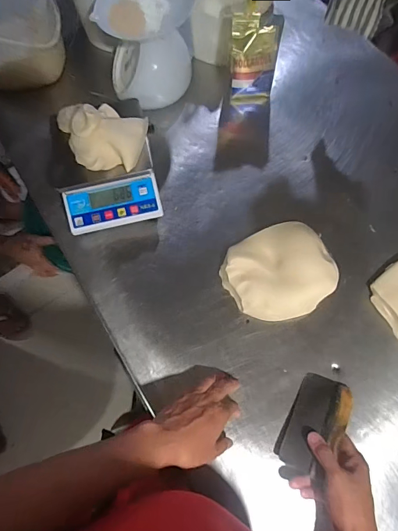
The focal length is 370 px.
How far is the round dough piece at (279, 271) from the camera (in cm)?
64.5
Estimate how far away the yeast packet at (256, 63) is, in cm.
76.3
